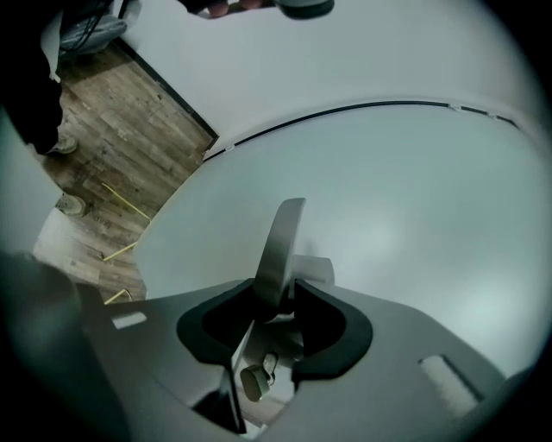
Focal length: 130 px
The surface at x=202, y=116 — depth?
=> 821 mm
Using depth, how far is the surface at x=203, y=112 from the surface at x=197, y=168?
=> 464 mm
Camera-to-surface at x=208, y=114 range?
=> 790 mm
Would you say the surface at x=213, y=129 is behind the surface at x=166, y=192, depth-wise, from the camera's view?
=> yes
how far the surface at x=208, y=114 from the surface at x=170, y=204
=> 747 mm
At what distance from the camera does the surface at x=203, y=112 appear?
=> 780 mm
